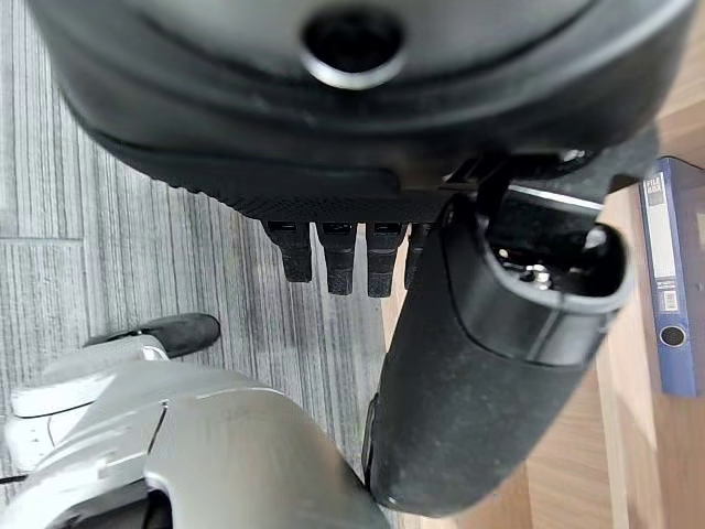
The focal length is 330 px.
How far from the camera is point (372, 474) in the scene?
10.2 cm

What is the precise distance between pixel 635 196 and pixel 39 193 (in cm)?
81.8

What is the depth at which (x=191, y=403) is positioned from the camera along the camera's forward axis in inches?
5.46

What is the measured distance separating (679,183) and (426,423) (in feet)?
1.696

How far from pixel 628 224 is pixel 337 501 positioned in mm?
466

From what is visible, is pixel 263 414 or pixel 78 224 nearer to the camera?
pixel 263 414

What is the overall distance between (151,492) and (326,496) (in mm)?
55

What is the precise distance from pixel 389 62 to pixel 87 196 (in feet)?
2.111

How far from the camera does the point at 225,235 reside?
23.52 inches

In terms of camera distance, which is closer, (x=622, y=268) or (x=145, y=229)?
(x=622, y=268)

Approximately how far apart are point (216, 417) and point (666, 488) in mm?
562

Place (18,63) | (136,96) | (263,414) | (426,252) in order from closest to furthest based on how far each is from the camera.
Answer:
(136,96) < (426,252) < (263,414) < (18,63)

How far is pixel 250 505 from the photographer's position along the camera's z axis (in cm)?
9.1

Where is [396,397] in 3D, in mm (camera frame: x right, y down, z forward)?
(7, 29, 82)

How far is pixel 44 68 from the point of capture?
496 millimetres

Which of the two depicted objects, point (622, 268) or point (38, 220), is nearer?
point (622, 268)

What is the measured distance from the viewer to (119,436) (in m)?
0.128

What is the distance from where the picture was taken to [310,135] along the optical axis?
0.052m

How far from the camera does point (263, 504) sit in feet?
0.300

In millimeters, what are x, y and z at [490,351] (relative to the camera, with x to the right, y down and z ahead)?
(22, 13, 60)

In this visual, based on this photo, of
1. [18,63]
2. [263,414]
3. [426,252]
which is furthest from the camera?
[18,63]

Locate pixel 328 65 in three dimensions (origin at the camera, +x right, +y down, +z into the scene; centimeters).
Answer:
(-0.5, -2.9, 4.6)

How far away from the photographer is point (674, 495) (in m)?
0.422
